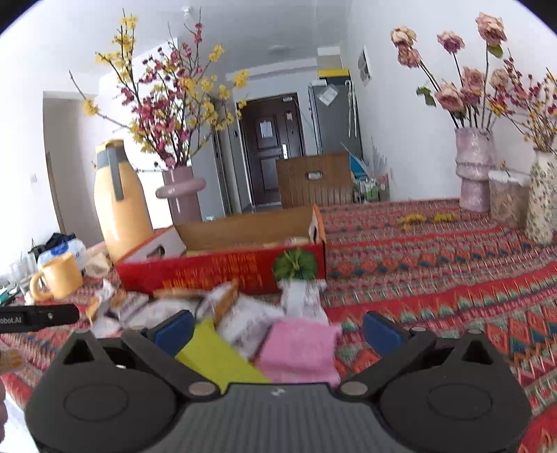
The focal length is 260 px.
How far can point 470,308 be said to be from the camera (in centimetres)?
23.3

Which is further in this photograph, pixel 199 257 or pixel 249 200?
pixel 249 200

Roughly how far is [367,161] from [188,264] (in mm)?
2833

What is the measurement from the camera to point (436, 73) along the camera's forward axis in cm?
79.4

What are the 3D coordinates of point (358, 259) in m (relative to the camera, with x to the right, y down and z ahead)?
(0.129, 0.013, 0.411)

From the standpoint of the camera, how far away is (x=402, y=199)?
1.691 meters

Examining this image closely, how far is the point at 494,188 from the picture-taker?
0.450m

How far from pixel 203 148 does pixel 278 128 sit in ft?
6.204

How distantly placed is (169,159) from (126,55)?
32.2cm

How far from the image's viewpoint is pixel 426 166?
1.182m

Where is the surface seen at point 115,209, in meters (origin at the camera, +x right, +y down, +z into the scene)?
(-0.386, -0.098, 0.515)

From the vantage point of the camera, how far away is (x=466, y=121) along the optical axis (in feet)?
1.823

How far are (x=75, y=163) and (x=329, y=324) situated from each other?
428.5cm

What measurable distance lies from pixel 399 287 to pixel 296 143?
469.8 centimetres

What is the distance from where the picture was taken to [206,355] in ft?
0.620

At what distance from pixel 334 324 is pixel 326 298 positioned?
55 millimetres

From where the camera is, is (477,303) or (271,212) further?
(271,212)

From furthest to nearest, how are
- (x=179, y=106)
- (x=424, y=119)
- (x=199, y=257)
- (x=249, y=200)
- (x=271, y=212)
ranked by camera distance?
1. (x=249, y=200)
2. (x=424, y=119)
3. (x=179, y=106)
4. (x=271, y=212)
5. (x=199, y=257)

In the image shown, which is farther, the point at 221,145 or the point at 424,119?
the point at 221,145

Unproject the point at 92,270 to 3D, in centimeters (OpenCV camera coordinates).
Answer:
(-44.9, 4.6, 50.2)

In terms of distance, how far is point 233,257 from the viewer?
32.6 centimetres

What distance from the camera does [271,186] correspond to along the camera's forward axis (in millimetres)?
4838

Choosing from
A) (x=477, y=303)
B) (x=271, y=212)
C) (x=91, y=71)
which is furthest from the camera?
(x=91, y=71)
